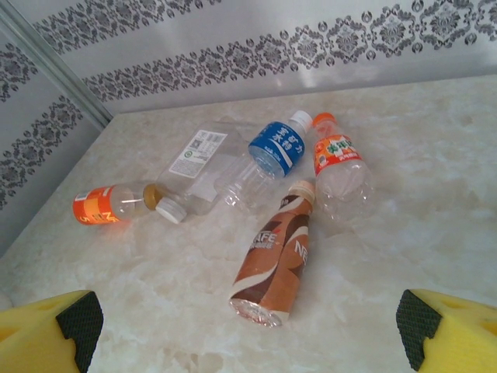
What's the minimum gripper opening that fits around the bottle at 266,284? roughly 5.6 centimetres
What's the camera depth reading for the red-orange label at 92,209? roughly 46.6 centimetres
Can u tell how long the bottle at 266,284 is roughly 16.6 centimetres
